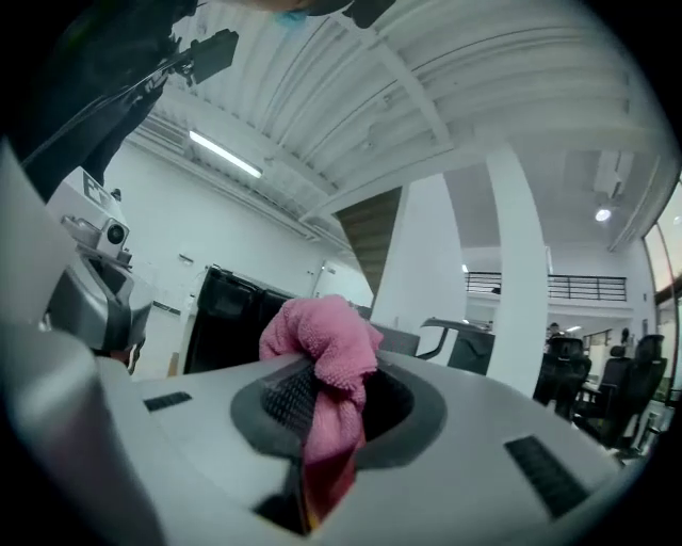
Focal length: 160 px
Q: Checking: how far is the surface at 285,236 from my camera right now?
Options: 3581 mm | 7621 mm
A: 3581 mm
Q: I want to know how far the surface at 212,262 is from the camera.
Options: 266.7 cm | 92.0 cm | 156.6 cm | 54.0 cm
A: 266.7 cm
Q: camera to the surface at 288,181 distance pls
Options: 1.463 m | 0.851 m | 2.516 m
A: 2.516 m
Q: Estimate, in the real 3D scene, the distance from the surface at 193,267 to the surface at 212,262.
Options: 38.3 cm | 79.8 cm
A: 38.3 cm
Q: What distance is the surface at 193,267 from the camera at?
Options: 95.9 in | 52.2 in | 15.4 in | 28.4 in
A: 95.9 in
